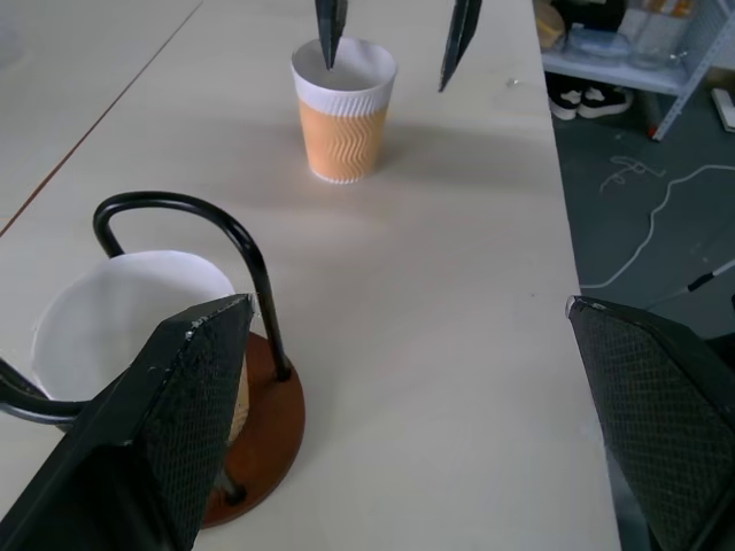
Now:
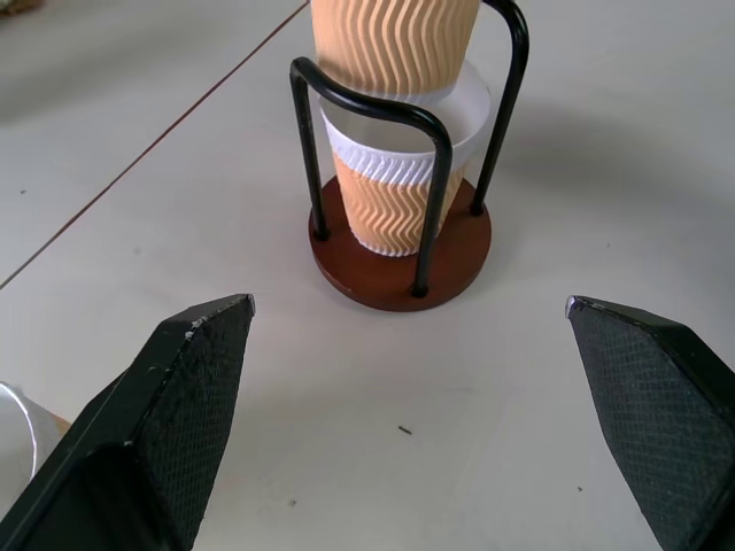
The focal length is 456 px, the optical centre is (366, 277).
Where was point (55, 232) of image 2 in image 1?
out of view
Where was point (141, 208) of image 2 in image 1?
out of view
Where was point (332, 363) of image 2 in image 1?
out of view
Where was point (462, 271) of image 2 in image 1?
[280, 452]
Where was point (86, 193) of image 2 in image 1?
out of view
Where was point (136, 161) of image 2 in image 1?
out of view
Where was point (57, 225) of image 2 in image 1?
out of view
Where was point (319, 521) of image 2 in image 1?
out of view
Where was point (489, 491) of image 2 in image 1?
out of view
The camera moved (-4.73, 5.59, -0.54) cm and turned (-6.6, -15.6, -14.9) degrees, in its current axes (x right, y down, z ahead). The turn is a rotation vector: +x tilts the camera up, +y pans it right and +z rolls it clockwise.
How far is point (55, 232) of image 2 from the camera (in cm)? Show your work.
In image 1: out of view, so can't triangulate
Depth ≈ 26.0 cm
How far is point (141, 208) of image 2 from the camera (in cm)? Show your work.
In image 1: out of view, so can't triangulate
Depth ≈ 26.7 cm
